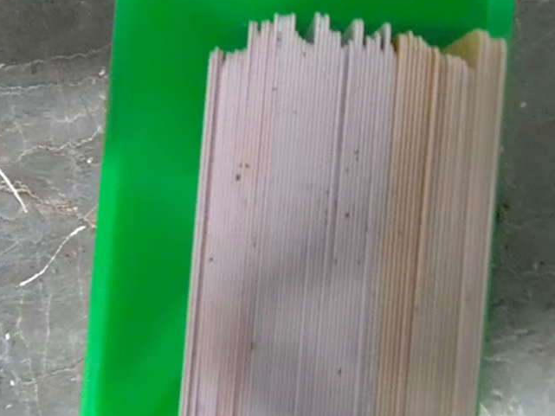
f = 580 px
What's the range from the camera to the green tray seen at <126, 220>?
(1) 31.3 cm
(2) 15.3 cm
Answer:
(2)
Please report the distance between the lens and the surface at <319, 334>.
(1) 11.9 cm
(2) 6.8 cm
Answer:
(1)
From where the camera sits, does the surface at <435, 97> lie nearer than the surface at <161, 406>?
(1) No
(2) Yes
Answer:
(2)
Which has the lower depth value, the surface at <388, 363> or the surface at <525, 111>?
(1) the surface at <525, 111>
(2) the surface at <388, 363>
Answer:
(2)
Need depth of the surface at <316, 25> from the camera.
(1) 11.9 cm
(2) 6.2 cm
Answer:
(1)
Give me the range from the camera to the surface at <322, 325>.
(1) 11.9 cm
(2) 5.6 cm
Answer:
(1)
